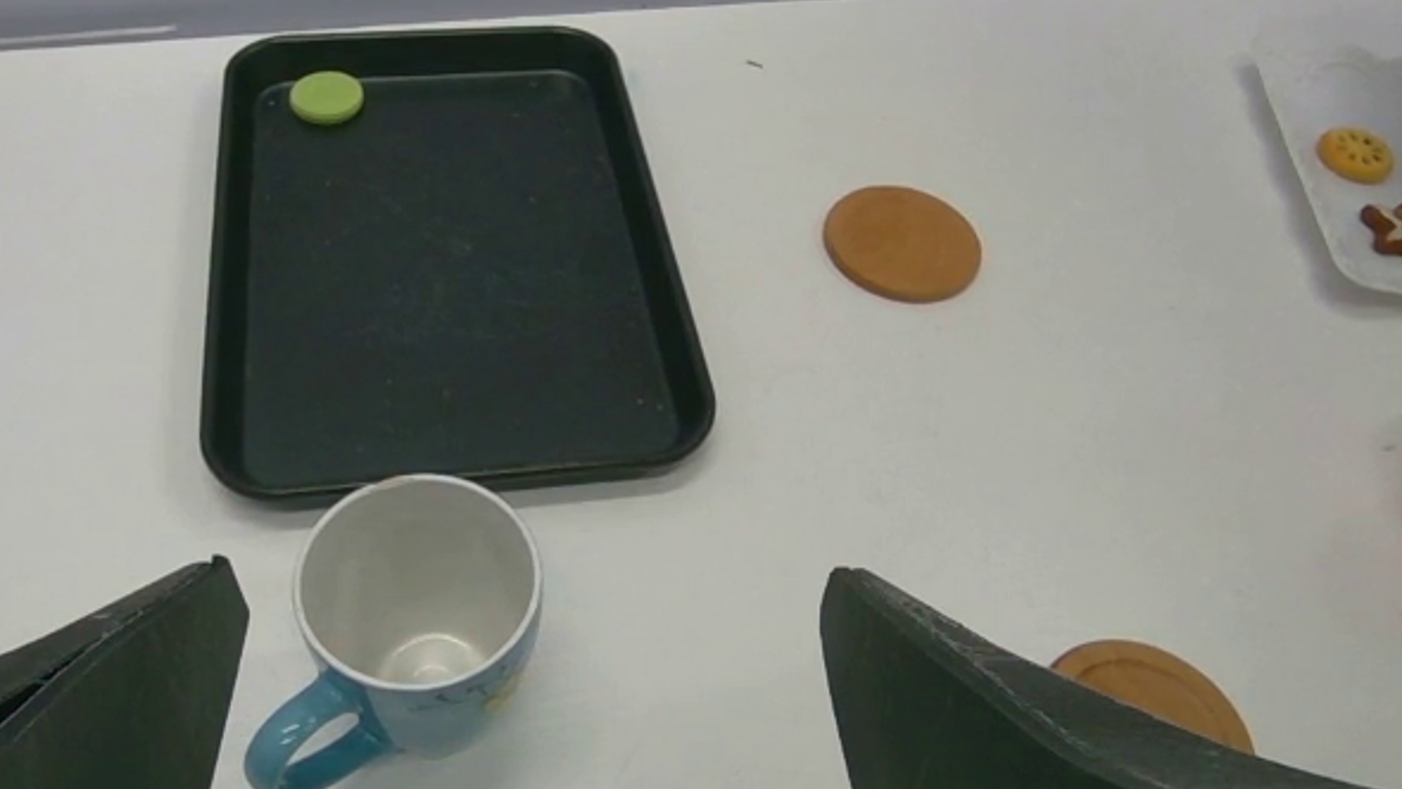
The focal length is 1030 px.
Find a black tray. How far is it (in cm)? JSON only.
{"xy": [452, 329], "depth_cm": 54.0}
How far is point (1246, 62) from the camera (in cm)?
71.3
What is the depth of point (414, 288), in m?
0.55
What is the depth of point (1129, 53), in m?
0.71
